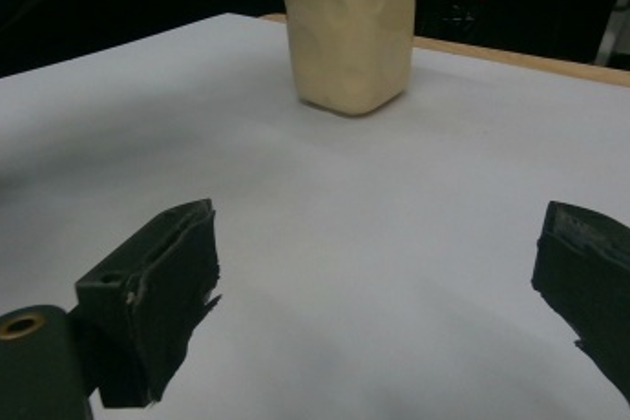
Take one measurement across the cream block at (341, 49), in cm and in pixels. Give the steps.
Actual span ~ 9.9 cm
Edge pixels: (289, 49), (411, 49)
Apparent span = 411 - 289 = 122 px
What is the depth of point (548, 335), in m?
0.164
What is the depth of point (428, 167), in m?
0.264
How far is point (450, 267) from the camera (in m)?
0.196
